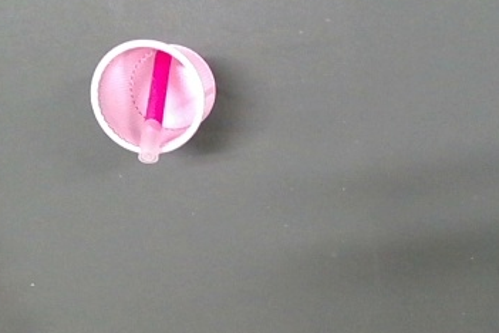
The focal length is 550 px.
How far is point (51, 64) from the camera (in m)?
0.521
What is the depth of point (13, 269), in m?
0.579
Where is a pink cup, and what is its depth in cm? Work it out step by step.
Position in the image: (124, 81)
Edge pixels: (116, 141), (183, 47)
Size in the image = √((183 − 116)² + (141 − 47)²) = 115 px
Real size ≈ 9.4 cm
Depth = focal length × real size / size in the image = 550 × 9.4 / 115 = 45.0 cm
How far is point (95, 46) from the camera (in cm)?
51.8
